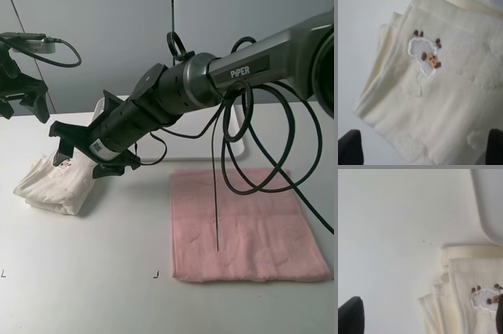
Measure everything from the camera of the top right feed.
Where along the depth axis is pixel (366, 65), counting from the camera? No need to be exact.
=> about 0.29 m
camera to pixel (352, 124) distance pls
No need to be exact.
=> about 0.32 m
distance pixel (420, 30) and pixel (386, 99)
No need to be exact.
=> about 0.07 m
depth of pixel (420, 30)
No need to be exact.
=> about 0.17 m
